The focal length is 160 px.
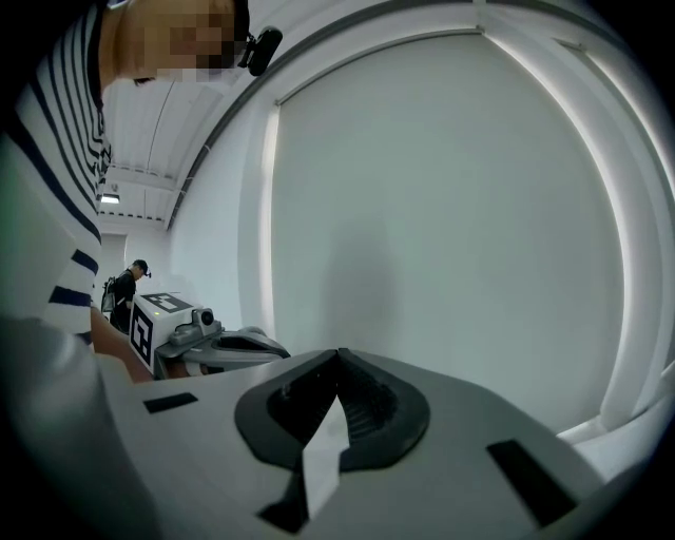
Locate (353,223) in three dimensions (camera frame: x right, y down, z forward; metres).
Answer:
(0.049, -0.152, 0.520)

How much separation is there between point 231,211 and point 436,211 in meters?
0.831

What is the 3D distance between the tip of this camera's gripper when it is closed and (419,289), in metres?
0.394

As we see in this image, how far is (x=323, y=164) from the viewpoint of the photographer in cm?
59.0

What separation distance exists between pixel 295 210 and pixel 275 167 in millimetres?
352

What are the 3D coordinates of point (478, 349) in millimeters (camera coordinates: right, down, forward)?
(390, 228, 335)

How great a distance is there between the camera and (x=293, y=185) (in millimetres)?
665

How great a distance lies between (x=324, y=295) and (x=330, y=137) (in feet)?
2.189

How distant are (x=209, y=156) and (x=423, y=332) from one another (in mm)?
2072

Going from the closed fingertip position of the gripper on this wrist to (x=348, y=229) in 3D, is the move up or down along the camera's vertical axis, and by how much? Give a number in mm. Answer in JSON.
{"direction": "up", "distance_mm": 186}

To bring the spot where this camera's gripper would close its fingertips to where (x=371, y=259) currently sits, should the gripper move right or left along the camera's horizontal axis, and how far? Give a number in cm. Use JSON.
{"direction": "right", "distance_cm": 10.8}

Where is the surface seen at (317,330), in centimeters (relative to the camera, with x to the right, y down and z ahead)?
(-8.0, 23.3, 57.4)

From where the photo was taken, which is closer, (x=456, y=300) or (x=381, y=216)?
(x=456, y=300)

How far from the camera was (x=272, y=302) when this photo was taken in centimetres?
69.3

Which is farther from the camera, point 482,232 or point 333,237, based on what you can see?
point 333,237

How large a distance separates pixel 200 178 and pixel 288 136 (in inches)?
45.22

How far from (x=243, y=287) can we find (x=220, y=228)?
0.377 m

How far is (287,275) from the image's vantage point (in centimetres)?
65.6

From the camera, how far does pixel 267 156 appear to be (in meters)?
0.744

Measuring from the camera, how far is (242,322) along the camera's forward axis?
57.3 cm

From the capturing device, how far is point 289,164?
68.9 cm

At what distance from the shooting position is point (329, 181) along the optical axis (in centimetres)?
57.1

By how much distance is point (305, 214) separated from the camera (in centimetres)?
62.3

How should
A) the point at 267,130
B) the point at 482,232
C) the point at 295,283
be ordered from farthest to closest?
the point at 267,130 > the point at 295,283 > the point at 482,232

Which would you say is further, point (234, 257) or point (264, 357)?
point (234, 257)

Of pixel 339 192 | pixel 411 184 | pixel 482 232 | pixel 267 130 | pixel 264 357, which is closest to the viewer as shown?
pixel 264 357

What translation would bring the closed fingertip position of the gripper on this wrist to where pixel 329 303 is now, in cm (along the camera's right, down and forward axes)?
(-2.7, 6.9, 44.8)
